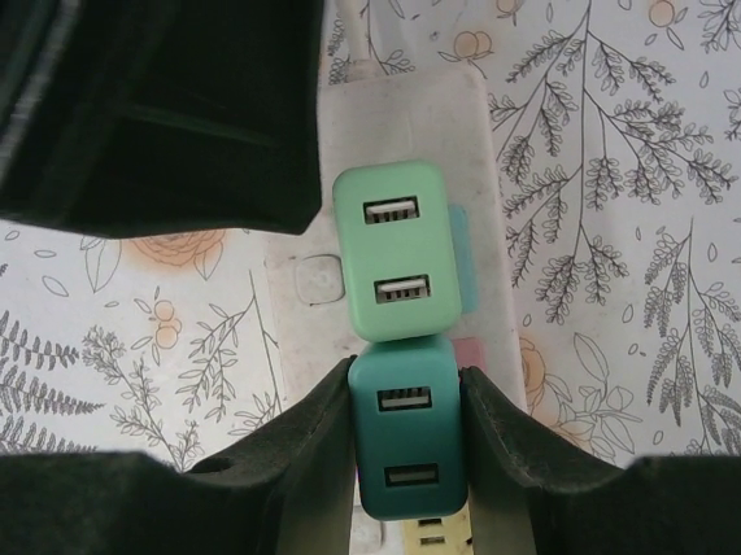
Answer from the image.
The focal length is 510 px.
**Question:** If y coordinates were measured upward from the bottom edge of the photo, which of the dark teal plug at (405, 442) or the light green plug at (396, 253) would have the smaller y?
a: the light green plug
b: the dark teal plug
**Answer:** b

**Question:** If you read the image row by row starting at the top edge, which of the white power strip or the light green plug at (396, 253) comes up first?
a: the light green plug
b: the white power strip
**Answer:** b

